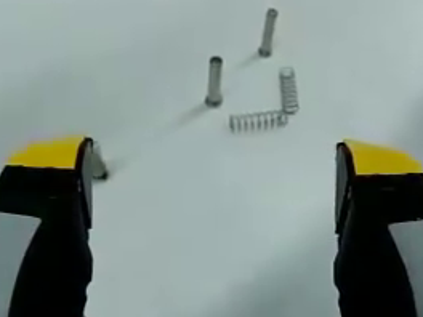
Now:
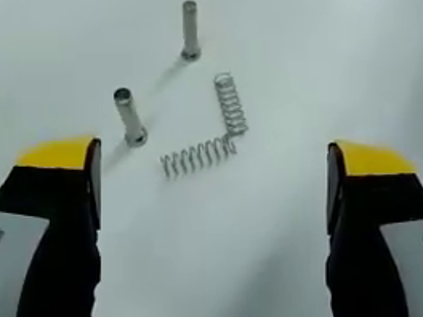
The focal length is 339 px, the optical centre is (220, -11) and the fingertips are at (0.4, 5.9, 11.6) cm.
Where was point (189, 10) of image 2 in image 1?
[271, 15]
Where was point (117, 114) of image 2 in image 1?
[207, 76]
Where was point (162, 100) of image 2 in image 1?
[236, 79]
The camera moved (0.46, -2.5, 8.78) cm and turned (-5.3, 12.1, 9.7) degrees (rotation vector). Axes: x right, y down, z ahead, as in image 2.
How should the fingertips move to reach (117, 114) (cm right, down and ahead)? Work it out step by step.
Same point in image 1: (207, 76)
Lens distortion: too large to triangulate
Estimated depth ≈ 24.2 cm
Right of the camera ≈ -7.9 cm
Down from the camera ≈ 9.7 cm
From the fingertips = (right, down, depth) − fingertips = (-7.9, 9.7, 24.2) − (0.4, 5.9, 11.6) = (-8.3, 3.8, 12.6) cm
Would the fingertips close on that exact spot? no
